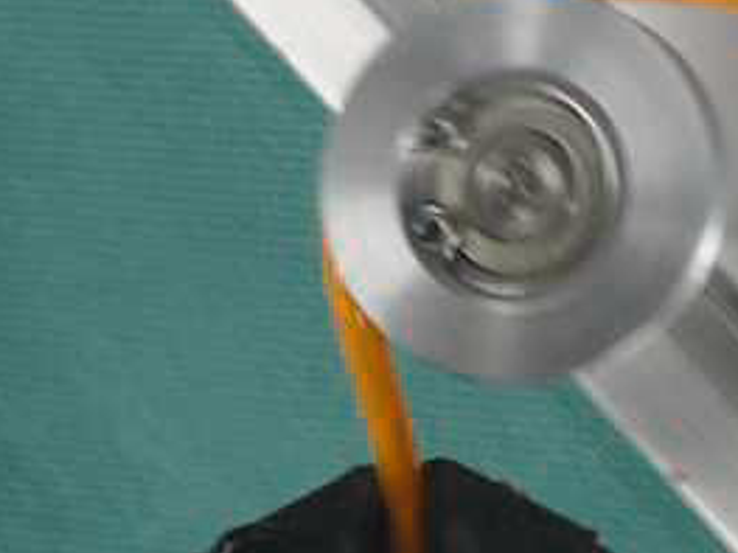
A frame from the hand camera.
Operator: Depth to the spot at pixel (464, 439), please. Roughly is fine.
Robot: It's roughly 22 cm from the lens.
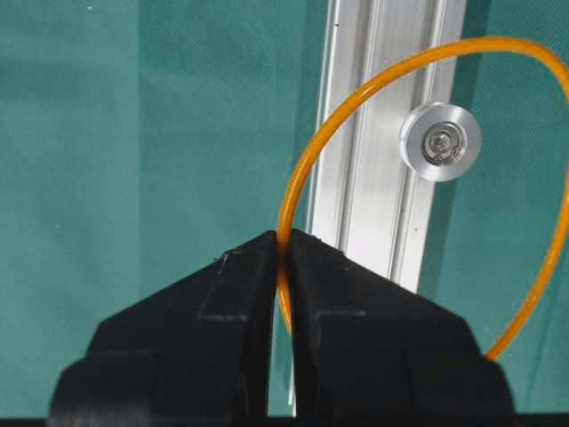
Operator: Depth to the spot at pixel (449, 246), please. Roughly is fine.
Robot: It's roughly 33 cm from the lens.
